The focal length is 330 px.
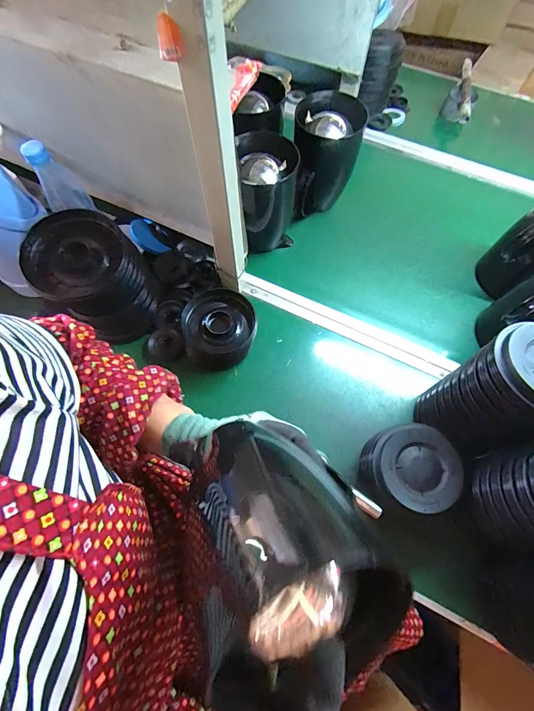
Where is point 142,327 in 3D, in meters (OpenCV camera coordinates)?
(-0.226, -0.051, 0.599)

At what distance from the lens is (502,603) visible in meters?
0.425

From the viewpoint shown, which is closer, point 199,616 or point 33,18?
point 199,616

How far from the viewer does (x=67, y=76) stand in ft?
1.467

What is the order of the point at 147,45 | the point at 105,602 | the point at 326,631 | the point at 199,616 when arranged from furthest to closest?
the point at 147,45
the point at 199,616
the point at 105,602
the point at 326,631

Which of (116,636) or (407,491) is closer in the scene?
(116,636)

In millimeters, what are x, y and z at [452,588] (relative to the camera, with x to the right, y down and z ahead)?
(253, 318, 449)

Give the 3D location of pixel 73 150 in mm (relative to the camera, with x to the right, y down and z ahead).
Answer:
(-354, -376, 601)

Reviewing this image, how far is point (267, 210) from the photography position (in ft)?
1.980

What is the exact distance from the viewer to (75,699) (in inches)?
7.88

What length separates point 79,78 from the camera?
440 mm

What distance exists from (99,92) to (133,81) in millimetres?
88

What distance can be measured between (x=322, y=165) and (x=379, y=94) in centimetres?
43.7

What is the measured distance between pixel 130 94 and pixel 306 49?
544 mm

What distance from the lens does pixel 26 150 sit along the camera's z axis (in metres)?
0.473

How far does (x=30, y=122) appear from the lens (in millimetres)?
573

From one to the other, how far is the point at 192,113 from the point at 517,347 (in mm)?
476

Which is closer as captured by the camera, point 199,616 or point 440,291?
point 199,616

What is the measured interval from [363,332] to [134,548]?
0.513 metres

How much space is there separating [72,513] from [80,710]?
0.116 m

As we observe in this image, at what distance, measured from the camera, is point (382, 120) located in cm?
87.2

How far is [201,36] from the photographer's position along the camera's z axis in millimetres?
282

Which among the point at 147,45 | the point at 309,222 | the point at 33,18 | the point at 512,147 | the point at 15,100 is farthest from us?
the point at 512,147
